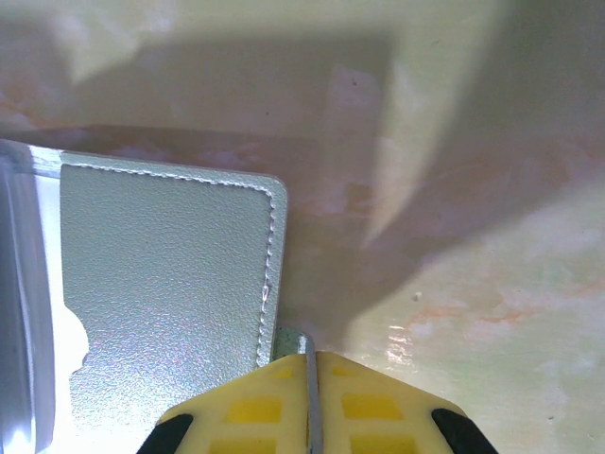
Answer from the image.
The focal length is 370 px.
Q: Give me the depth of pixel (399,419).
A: 6.2 cm
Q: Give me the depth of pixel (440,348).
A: 10.6 cm
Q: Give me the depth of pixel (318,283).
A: 10.4 cm
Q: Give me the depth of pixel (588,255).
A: 9.6 cm
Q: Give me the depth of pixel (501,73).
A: 8.8 cm
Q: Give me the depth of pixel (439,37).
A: 8.8 cm
